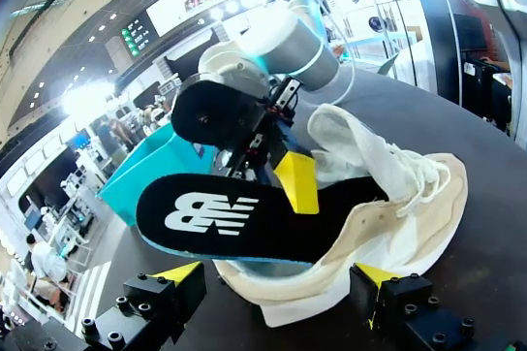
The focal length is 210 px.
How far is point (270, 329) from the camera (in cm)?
18.1
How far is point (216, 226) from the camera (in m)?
0.104
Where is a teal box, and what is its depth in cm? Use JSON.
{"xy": [163, 154], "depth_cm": 37.4}
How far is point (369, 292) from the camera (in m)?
0.079
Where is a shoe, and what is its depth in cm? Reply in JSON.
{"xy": [398, 236], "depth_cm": 14.0}
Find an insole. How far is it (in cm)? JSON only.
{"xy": [206, 216], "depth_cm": 10.3}
